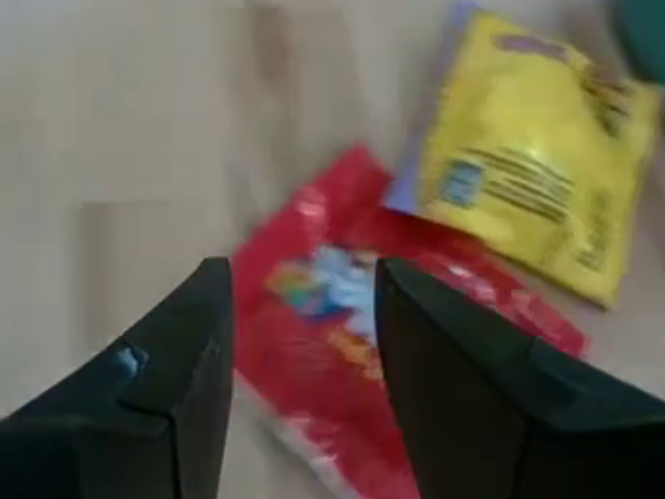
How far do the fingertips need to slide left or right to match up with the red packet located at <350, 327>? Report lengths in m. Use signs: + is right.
0.012
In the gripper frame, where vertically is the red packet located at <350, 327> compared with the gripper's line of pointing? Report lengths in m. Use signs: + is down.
0.033
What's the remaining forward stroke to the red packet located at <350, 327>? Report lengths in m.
0.039
